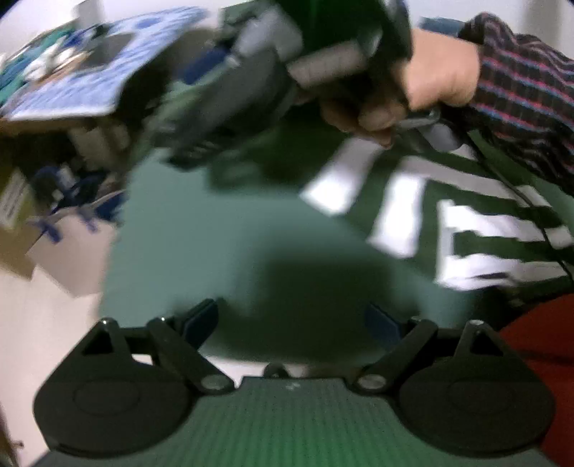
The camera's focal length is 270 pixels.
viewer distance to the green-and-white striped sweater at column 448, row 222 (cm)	21.7
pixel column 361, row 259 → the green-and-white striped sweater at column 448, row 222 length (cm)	10.3
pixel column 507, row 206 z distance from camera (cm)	24.8
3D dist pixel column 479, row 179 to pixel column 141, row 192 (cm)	35.4
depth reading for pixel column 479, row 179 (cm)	26.1
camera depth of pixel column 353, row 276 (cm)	18.1
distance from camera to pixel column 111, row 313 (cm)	14.1
